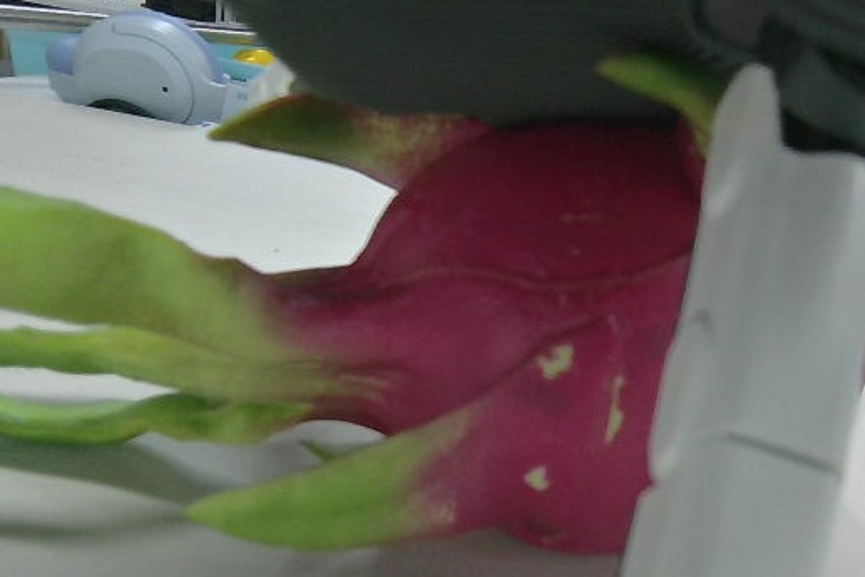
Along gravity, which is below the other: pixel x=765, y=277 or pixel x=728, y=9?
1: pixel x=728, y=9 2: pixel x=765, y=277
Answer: 2
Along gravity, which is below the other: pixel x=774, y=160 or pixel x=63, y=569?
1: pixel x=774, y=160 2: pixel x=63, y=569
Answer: 2
